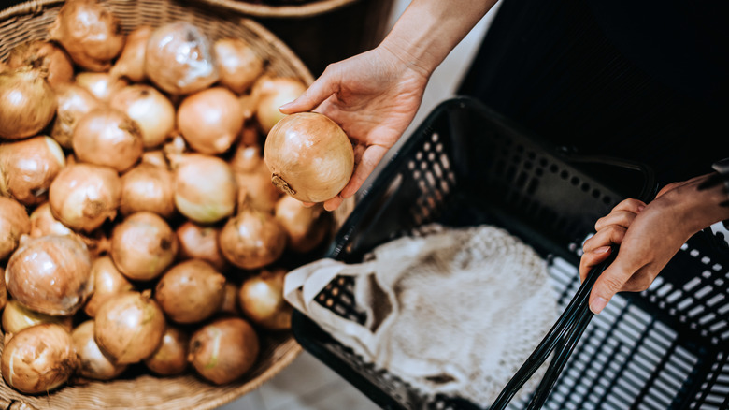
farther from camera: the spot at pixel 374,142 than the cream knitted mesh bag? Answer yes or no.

No

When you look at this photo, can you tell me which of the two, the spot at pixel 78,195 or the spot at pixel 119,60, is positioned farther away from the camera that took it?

spot at pixel 119,60

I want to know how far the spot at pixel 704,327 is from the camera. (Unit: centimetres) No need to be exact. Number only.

57

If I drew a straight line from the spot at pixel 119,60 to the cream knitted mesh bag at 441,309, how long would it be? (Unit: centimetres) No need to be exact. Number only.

50

